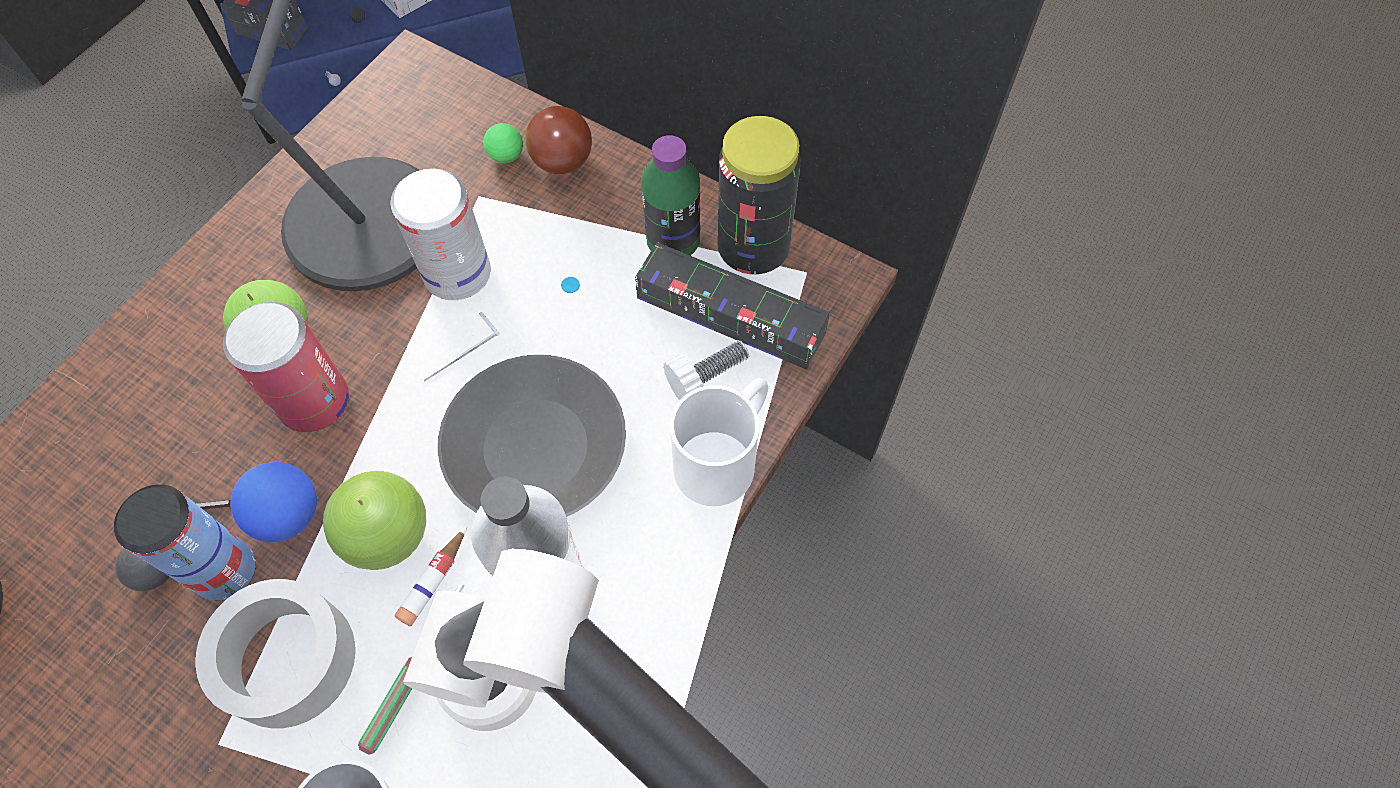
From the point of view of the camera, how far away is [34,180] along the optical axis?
208.4 centimetres

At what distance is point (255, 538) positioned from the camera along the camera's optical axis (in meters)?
0.837

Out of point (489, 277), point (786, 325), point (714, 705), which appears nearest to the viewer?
point (786, 325)

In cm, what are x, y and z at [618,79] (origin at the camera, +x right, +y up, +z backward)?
(-10.5, 40.6, -131.4)

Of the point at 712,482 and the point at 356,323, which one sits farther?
the point at 356,323

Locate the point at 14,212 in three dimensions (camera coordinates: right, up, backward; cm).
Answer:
(-137.8, 36.5, -204.8)

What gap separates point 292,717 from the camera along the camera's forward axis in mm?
779

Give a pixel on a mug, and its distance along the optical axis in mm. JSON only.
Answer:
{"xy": [716, 438], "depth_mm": 907}

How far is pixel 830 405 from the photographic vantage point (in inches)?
67.29

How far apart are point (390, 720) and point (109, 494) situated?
0.337 meters

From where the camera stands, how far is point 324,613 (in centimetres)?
79.2

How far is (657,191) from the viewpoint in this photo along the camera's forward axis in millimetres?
913

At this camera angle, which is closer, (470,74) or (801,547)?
(470,74)

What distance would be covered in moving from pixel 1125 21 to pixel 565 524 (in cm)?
208.8

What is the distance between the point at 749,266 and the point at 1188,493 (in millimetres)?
1163

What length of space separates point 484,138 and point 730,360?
14.01 inches

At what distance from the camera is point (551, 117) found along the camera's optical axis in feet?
3.269

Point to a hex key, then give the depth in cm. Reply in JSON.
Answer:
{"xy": [469, 350], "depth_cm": 94.9}

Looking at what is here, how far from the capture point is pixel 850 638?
165.2 centimetres
